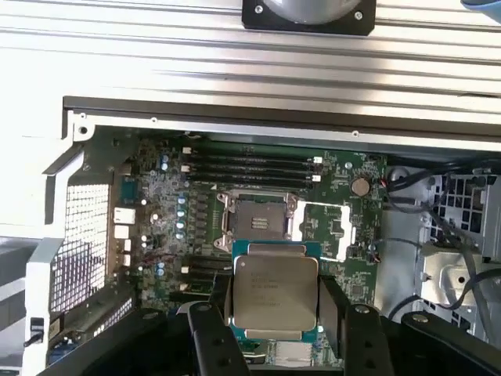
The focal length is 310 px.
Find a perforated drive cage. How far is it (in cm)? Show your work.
Pixel: (79, 262)
Edge pixels: (77, 304), (82, 185)
Apparent size = √((82 - 77)² + (304 - 185)²) = 119 px
Real size ≈ 10.9 cm
Depth = focal length × real size / apparent size = 310 × 10.9 / 119 = 28.4 cm
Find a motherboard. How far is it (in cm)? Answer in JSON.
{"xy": [202, 193], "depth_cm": 36.4}
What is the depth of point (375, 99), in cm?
21.2
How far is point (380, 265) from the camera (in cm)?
38.3
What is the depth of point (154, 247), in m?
0.360
